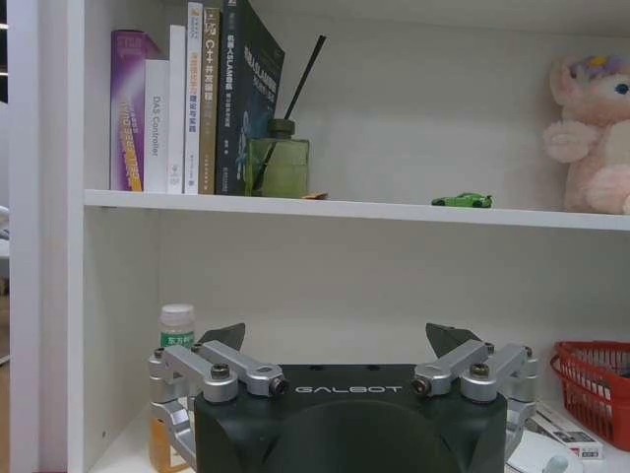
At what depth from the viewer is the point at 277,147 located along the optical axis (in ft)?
1.817

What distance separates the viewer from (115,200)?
0.432 metres

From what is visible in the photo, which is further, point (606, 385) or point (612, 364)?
point (612, 364)

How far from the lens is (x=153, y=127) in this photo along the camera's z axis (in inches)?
19.35

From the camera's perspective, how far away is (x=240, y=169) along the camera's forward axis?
520 millimetres

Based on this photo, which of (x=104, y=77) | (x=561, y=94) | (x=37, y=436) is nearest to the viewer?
(x=104, y=77)

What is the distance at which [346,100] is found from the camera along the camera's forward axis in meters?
0.676

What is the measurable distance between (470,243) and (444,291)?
0.098 meters

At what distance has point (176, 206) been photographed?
43.4 cm

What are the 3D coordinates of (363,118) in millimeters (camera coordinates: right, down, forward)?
(83, -216, 680)

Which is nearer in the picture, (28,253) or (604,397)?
(604,397)

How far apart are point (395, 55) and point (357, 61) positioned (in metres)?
0.066

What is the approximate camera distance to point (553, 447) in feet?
1.313

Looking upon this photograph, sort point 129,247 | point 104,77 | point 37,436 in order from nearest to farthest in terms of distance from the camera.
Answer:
point 104,77
point 129,247
point 37,436

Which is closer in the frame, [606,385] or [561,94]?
[606,385]

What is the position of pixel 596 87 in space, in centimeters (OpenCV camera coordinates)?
(44.4, -24.6, 61.0)

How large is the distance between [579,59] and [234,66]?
57.1cm

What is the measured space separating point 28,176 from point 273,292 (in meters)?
0.469

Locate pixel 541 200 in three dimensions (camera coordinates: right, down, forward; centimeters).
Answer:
(41.1, -7.6, 70.2)

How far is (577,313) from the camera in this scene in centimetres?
72.2

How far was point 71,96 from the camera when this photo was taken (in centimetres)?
40.8

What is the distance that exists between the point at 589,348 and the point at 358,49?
27.04 inches

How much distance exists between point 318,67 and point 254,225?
0.295 metres
